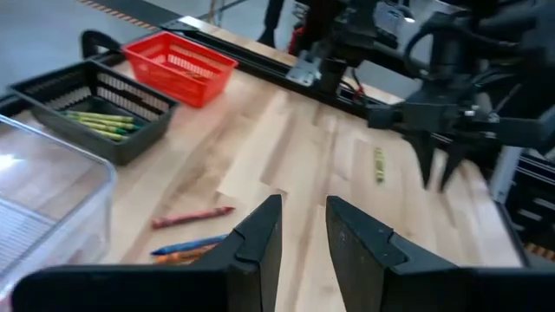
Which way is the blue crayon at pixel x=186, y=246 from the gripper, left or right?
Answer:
Left, I think.
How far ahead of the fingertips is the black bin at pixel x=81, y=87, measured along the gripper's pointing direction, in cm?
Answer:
30.4 cm more.
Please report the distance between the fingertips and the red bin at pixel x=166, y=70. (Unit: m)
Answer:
The fingertips are 0.404 m from the red bin at pixel x=166, y=70.
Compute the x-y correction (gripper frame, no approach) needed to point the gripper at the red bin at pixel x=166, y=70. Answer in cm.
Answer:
The alignment correction needed for the red bin at pixel x=166, y=70 in the end effector's frame is 18.7 cm left and 3.6 cm up.
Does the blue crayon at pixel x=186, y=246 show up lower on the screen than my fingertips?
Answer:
Yes.
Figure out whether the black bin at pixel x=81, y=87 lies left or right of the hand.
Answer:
Left!
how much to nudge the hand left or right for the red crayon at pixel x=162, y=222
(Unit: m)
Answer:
Best guess: 0.137 m left.
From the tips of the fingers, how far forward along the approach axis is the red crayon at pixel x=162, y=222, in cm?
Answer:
Roughly 16.3 cm ahead of the tips.
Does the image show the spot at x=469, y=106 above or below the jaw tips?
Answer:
The spot at x=469, y=106 appears above the jaw tips in the image.
